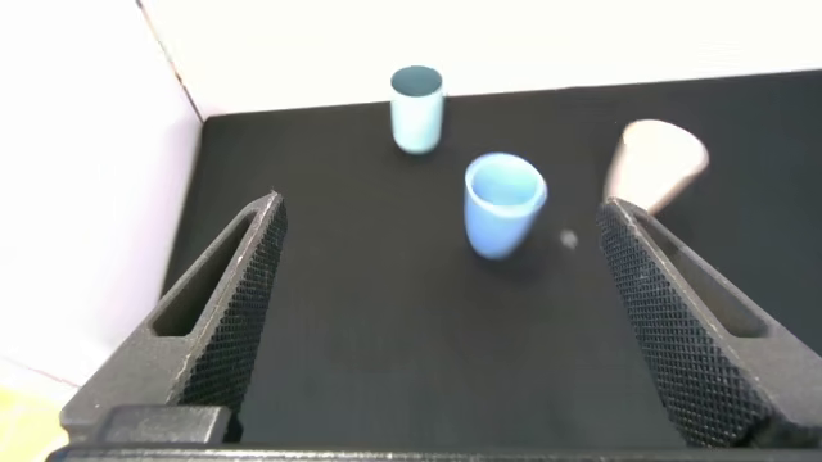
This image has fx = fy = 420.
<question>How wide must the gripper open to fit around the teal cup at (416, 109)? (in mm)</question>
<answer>67</answer>
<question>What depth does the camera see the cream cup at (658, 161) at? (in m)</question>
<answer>0.427</answer>
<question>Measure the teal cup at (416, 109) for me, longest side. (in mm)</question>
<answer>115</answer>
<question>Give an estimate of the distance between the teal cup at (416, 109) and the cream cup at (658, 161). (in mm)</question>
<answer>272</answer>
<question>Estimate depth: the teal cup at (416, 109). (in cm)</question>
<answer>50.8</answer>
